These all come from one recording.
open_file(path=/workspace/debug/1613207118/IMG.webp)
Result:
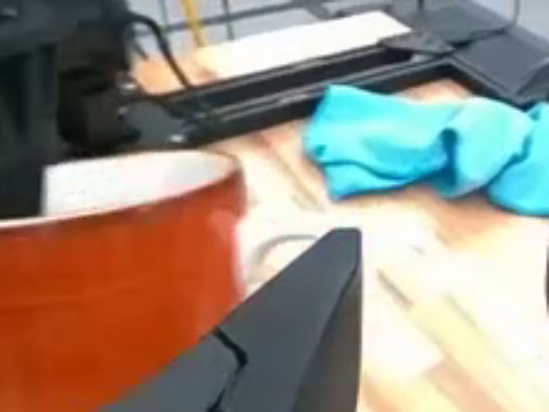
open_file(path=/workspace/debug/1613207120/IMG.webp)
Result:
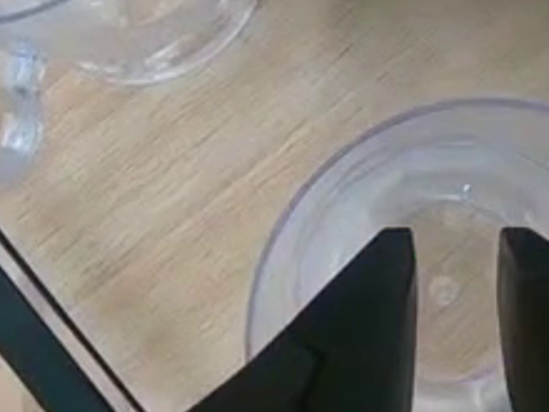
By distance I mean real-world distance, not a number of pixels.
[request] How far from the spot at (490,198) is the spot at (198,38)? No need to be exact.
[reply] ~83 mm
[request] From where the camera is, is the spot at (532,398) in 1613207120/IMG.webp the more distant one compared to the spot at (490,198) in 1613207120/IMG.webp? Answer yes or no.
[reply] no
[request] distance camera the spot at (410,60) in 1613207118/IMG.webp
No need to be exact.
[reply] ~838 mm
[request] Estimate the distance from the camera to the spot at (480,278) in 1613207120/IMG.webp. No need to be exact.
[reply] ~198 mm
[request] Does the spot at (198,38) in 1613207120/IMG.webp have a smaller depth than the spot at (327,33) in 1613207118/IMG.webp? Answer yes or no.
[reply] yes
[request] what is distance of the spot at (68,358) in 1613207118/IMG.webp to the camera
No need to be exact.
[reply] ~212 mm
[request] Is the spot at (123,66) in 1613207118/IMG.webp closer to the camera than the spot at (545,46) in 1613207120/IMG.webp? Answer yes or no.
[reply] no
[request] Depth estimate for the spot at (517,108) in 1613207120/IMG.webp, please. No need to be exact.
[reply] ~197 mm
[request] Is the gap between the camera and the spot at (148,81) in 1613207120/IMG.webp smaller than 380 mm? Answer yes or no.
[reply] yes
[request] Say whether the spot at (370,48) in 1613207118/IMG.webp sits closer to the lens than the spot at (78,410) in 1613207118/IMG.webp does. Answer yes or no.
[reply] no
